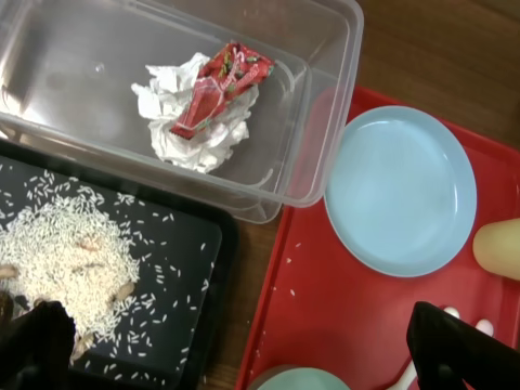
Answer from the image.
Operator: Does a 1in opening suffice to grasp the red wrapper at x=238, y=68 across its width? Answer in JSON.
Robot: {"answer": false}
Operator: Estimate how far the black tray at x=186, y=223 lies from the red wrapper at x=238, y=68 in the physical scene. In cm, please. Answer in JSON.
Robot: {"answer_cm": 16.0}
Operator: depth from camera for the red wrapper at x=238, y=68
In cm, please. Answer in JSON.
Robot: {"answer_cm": 34.5}
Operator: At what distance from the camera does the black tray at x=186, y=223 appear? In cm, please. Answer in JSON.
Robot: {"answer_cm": 34.4}
